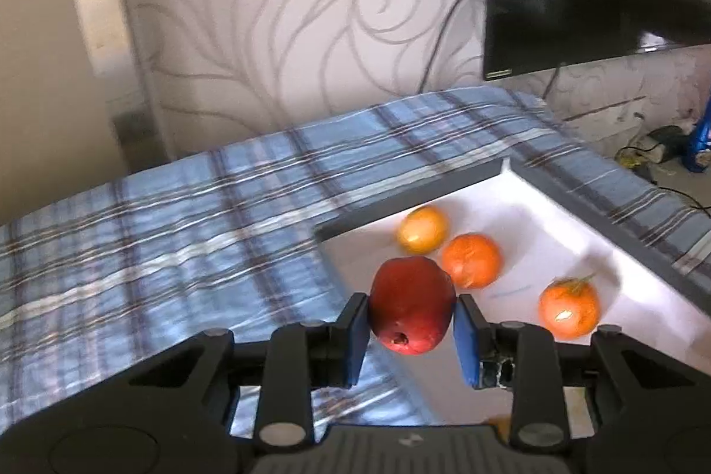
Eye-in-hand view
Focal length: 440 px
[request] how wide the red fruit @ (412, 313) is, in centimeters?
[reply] The span of the red fruit @ (412, 313) from edge to edge is 2.7 cm.
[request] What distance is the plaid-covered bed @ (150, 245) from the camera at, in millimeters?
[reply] The plaid-covered bed @ (150, 245) sits 322 mm from the camera.
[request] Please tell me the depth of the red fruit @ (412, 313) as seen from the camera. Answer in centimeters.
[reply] The red fruit @ (412, 313) sits 13.2 cm from the camera.
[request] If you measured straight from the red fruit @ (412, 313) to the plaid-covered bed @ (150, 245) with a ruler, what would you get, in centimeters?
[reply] The plaid-covered bed @ (150, 245) lies at a distance from the red fruit @ (412, 313) of about 29.2 cm.
